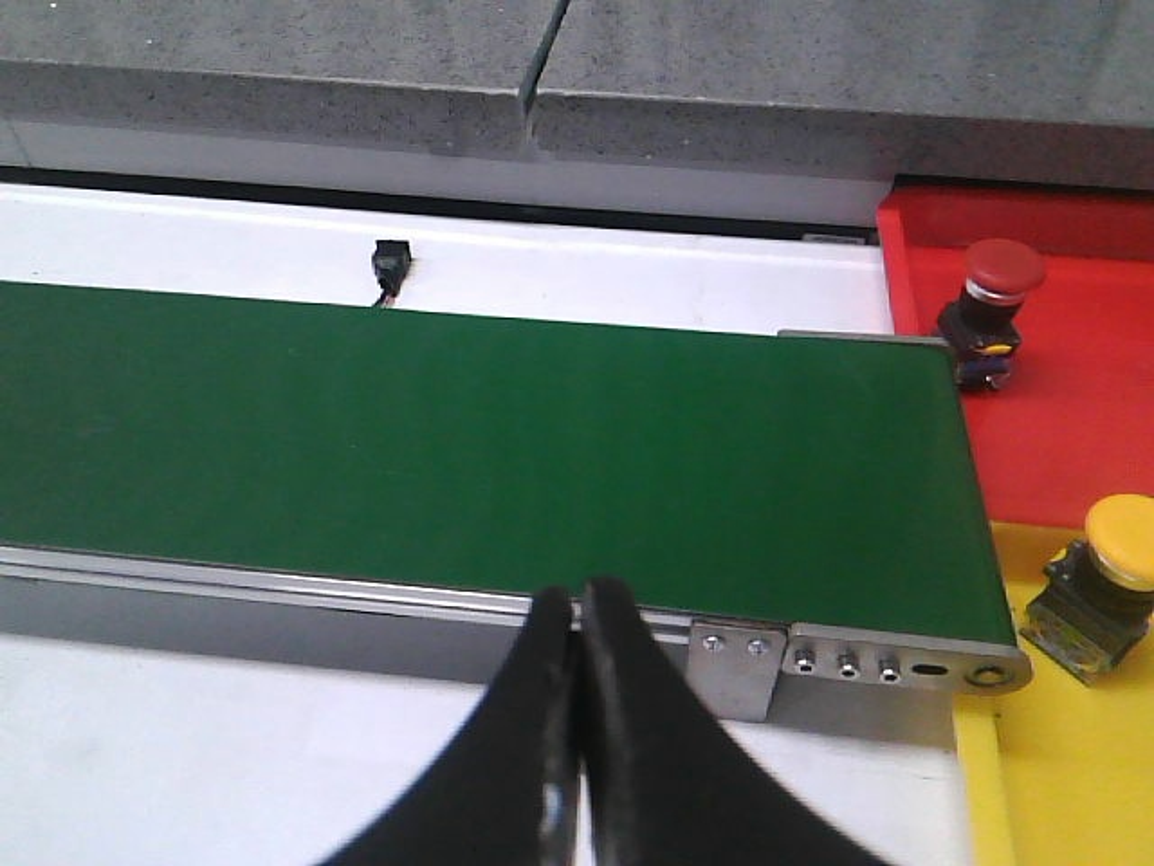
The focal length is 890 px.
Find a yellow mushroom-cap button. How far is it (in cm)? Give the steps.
Pixel: (1120, 522)
Endpoints: (1119, 495), (1119, 583)
Size in the image = 583 − 495 = 88 px
True size ≈ 3.4 cm
Depth = focal length × true size ÷ size in the image = 890 × 3.4 ÷ 88 = 34.4 cm
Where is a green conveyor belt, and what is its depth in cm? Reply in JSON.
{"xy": [783, 479], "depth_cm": 35.0}
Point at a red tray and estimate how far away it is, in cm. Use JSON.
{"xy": [1064, 441], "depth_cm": 44.9}
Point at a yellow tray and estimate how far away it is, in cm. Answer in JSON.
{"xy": [1055, 753], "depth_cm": 34.2}
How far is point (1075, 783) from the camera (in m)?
0.33
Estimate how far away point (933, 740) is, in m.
0.35
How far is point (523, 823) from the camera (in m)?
0.07
